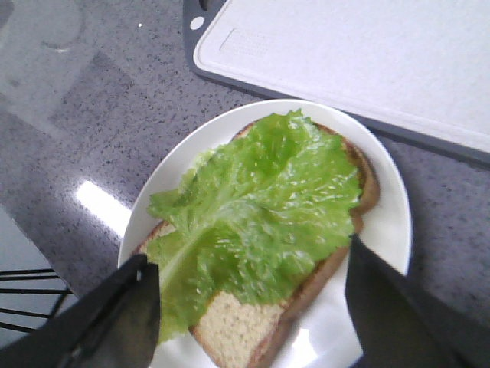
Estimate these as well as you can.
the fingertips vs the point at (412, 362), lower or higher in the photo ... higher
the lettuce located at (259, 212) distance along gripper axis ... 84 mm
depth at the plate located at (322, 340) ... 188 mm
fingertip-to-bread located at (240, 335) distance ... 90 mm
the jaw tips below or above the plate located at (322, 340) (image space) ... above
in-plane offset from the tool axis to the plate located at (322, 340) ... 36 mm to the right, then 72 mm down
